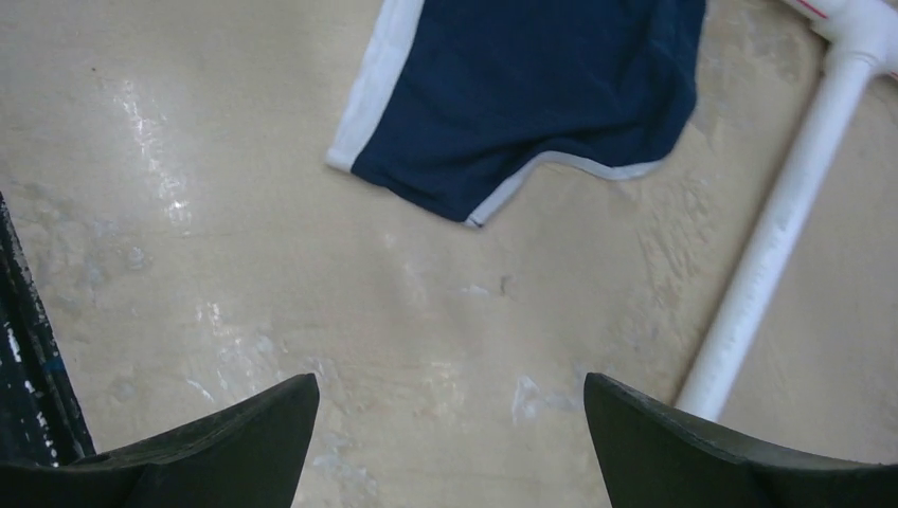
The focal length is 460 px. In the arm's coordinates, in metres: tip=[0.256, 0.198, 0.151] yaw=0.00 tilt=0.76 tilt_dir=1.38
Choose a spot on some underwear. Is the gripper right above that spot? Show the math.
Underwear: pixel (506, 85)
Where the gripper would land: (410, 319)
Offset right in the picture ~ 0.061 m
Offset up in the picture ~ 0.149 m
Picture right, in the arm's axes = (cos(yaw), sin(yaw)) = (cos(0.00), sin(0.00)) = (1.000, 0.000)
Picture up, in the arm's axes = (-sin(yaw), cos(yaw)) = (0.000, 1.000)
Move = offset right * picture right + offset up * picture up = 0.061 * (1.000, 0.000) + 0.149 * (0.000, 1.000) = (0.061, 0.149) m
Goal = tip + move = (0.256, 0.198) + (0.061, 0.149) = (0.317, 0.347) m
Distance to move = sqrt(0.061**2 + 0.149**2) = 0.161 m
Lined up (within 0.02 m)? 0.161 >= 0.02, so no
